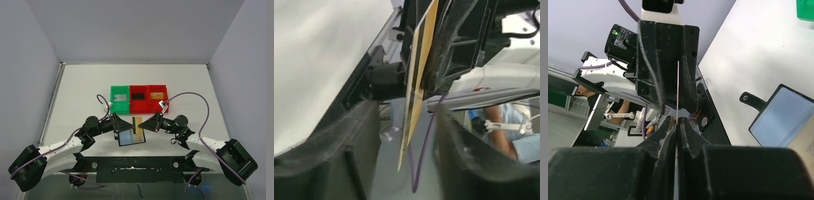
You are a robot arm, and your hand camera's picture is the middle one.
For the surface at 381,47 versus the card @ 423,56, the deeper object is the surface at 381,47.
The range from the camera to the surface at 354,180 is 10.4 cm.
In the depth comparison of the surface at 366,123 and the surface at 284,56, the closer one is the surface at 366,123.
